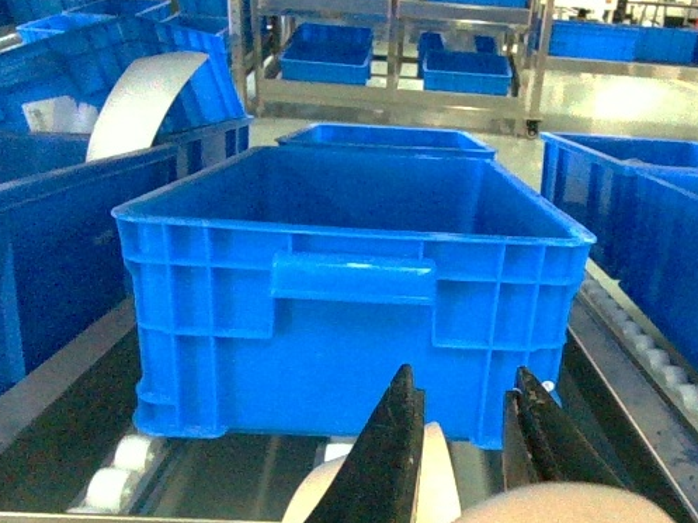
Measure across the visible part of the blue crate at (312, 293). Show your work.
True size: about 28.0 cm
Endpoints: (134, 287), (570, 302)
Size in pixels = sqrt((570 - 134)^2 + (302 - 287)^2) = 436 px
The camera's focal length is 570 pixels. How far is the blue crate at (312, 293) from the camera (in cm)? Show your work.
Depth = focal length * true size / size in pixels = 570 * 28.0 / 436 = 36.6 cm
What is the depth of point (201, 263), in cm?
34.7
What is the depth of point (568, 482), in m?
0.070
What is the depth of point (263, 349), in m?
0.377
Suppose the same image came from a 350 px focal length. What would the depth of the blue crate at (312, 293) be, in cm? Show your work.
Depth = focal length * true size / size in pixels = 350 * 28.0 / 436 = 22.5 cm
